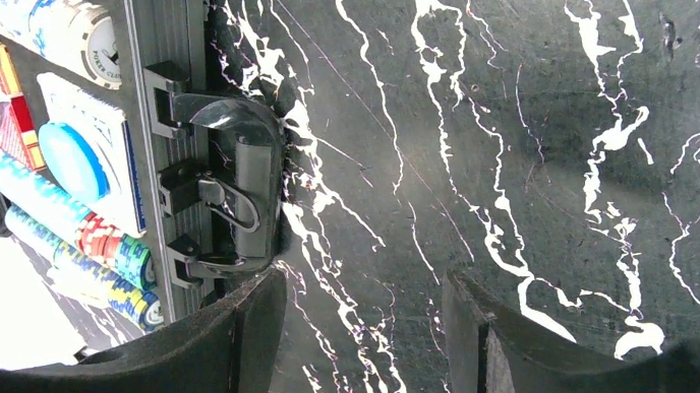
Should the TCP slide left or right to align with the blue round disc?

left

How far ahead of the fingertips is the blue round disc, measured along the gripper's pointing direction? In centimeters, please.

about 11.0 cm

